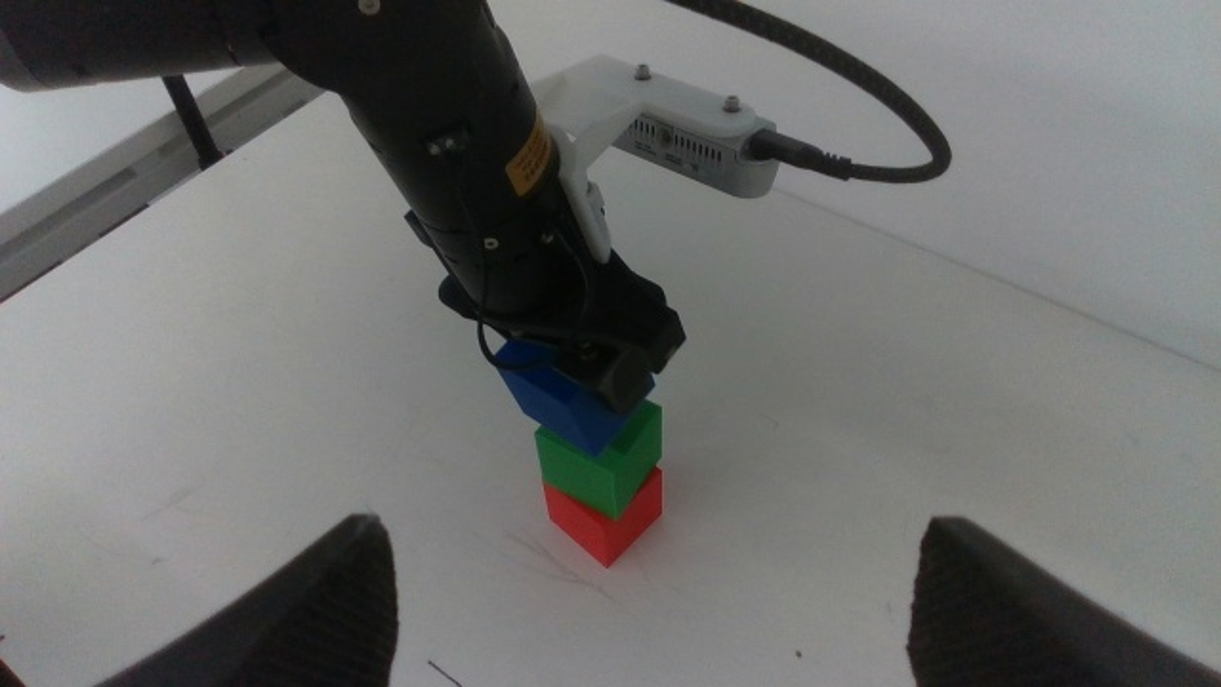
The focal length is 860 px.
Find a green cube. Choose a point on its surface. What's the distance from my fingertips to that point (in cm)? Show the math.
Where the fingertips would meet: at (651, 580), depth ≈ 11.9 cm
Green cube: at (600, 478), depth ≈ 45.5 cm
Forward = object depth − fingertip depth = 45.5 − 11.9 = 33.6 cm
Right of the fingertips ≈ -0.6 cm
Down from the fingertips ≈ 3.7 cm
Straight-line distance = √(forward² + right² + down²) = √(33.6² + (-0.6)² + 3.7²) = 33.8 cm
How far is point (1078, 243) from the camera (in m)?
0.597
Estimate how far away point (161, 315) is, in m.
0.650
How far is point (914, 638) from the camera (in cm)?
11.8
